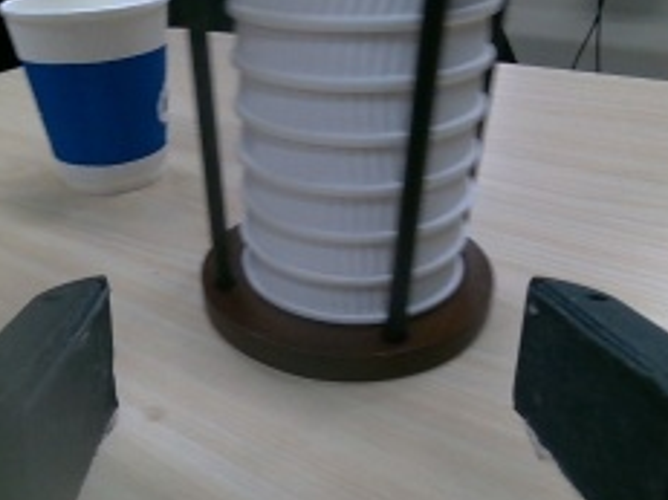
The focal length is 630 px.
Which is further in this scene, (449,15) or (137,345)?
(137,345)

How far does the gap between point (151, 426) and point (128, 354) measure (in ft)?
0.120

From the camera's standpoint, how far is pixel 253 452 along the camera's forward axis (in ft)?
0.563

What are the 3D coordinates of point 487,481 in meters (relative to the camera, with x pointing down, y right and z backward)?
(0.061, 0.040, -0.167)

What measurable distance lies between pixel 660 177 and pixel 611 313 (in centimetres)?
28.1

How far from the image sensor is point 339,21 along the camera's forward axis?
0.157 meters

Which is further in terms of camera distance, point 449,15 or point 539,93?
point 539,93

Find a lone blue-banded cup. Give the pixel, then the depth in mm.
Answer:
(91, 85), 281 mm

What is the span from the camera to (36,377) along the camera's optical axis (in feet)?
0.227

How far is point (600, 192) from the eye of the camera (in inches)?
12.69

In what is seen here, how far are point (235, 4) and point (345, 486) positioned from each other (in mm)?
136

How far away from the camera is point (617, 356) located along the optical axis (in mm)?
81

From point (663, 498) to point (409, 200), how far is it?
0.109m

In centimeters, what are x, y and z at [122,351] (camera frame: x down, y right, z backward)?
(3.5, -7.2, -20.8)

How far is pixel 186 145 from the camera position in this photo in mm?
375

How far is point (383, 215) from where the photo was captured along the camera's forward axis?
7.28 inches

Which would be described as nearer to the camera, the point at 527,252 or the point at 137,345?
the point at 137,345

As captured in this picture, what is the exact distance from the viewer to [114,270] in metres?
0.252
